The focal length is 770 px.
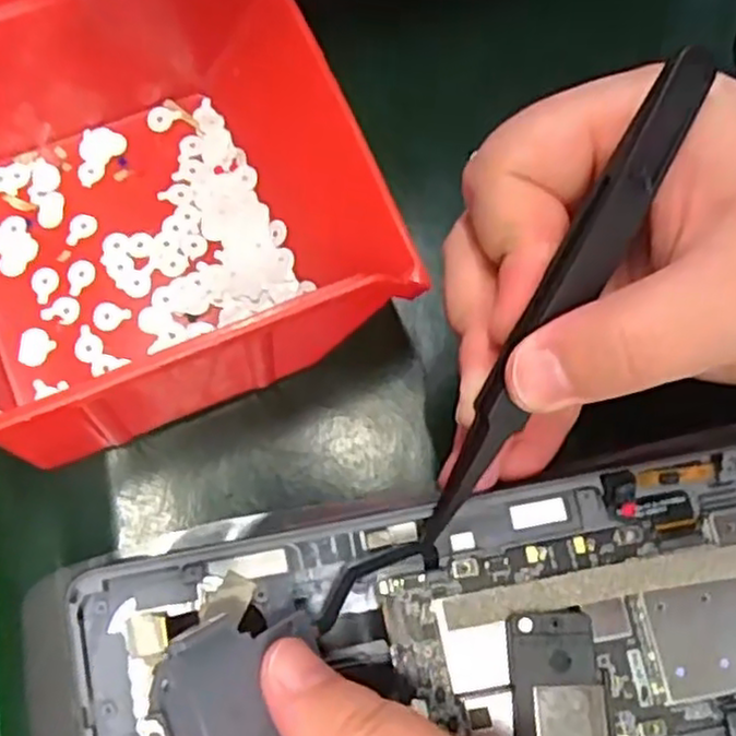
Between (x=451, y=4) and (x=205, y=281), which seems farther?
(x=451, y=4)

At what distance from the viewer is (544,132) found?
0.541 ft

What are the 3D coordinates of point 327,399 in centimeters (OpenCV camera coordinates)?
(-1.4, 1.0, 25.6)

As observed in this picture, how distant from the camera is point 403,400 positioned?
0.26 metres

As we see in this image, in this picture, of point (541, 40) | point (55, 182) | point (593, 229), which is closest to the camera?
point (593, 229)

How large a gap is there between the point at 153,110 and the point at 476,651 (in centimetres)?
20.7

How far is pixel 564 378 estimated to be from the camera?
0.16 m

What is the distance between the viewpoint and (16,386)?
237mm

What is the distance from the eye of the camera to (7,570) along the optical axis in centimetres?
22.6

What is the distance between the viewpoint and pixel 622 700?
17.3cm

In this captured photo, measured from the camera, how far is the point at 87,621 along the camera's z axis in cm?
17.0

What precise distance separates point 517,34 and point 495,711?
9.16 inches

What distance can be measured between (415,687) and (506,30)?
230 mm

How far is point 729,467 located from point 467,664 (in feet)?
0.25

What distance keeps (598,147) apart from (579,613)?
10.0 centimetres

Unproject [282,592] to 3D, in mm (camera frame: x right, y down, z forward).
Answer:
(-20, 52, 174)

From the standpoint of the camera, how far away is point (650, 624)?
176 millimetres

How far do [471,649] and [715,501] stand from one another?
0.07 meters

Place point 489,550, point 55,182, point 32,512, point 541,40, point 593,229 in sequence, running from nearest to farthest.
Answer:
point 593,229
point 489,550
point 32,512
point 55,182
point 541,40

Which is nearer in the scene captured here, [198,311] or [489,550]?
[489,550]

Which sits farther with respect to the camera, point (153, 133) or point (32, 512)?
point (153, 133)

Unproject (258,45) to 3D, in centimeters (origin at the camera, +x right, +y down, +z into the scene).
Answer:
(-3.6, -10.4, 25.3)

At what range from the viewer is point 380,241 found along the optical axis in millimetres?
232
